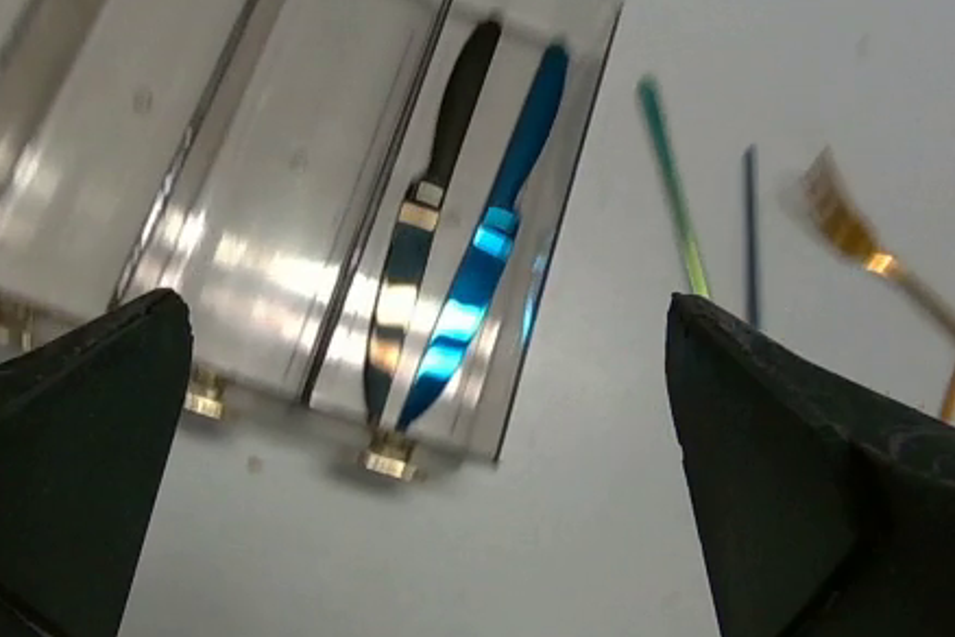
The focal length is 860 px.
**The black knife and the gold fork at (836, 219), which one is more close to the robot fingers?**
The black knife

